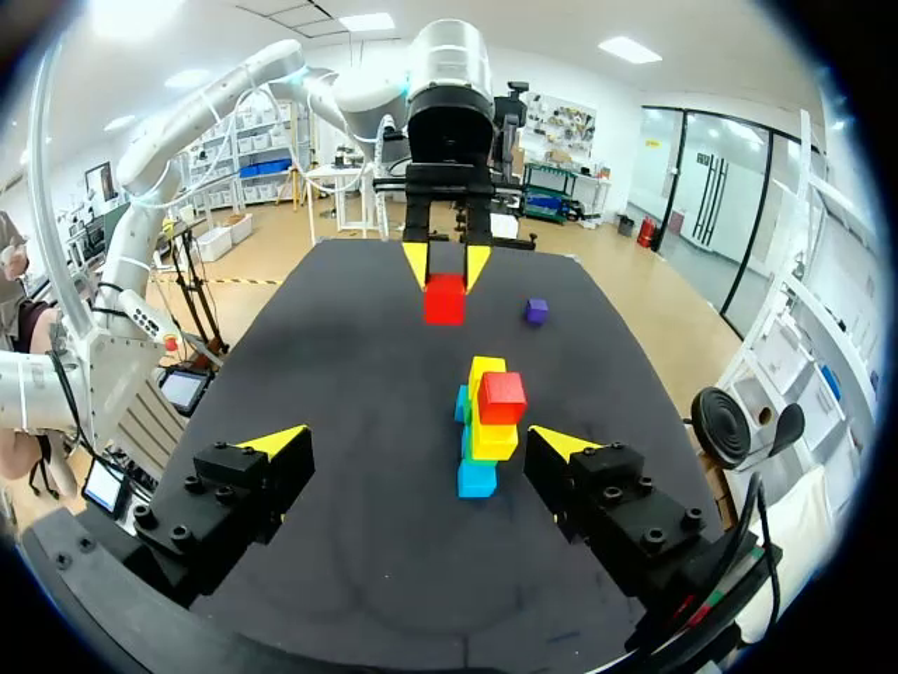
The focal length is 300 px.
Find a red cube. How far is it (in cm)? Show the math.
Location: (500, 393)
Endpoints: (502, 372), (502, 424)
Size in the image = 424 − 372 = 52 px
Real size ≈ 3.9 cm
Depth = focal length × real size / size in the image = 300 × 3.9 / 52 = 22.5 cm
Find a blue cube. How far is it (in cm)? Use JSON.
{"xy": [474, 476], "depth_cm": 23.9}
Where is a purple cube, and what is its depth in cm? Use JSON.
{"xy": [538, 308], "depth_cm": 46.8}
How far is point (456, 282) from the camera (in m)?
0.23
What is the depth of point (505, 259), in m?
0.68
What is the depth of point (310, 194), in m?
2.03
